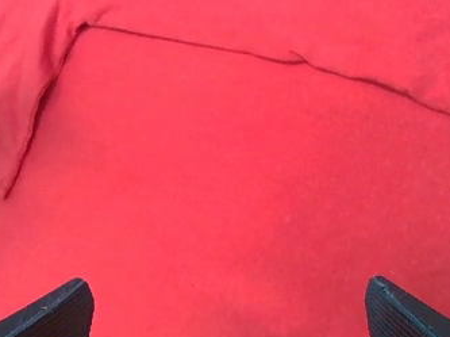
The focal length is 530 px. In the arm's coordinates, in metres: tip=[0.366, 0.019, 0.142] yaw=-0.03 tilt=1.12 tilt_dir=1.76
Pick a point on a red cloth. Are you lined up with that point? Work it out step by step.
Red cloth: pixel (370, 84)
Spot straight below the gripper: (339, 304)
Offset right in the picture ~ 0.022 m
Offset up in the picture ~ 0.110 m
Picture right, in the arm's axes = (cos(yaw), sin(yaw)) = (cos(-0.03), sin(-0.03)) = (1.000, -0.030)
Picture up, in the arm's axes = (-sin(yaw), cos(yaw)) = (0.030, 1.000)
Move = offset right * picture right + offset up * picture up = 0.022 * (1.000, -0.030) + 0.110 * (0.030, 1.000) = (0.025, 0.109) m
New position = tip + move = (0.366, 0.019) + (0.025, 0.109) = (0.391, 0.128) m
Length of the move = sqrt(0.025**2 + 0.109**2) = 0.112 m
Lined up (within 0.02 m)? 0.112 >= 0.02, so no
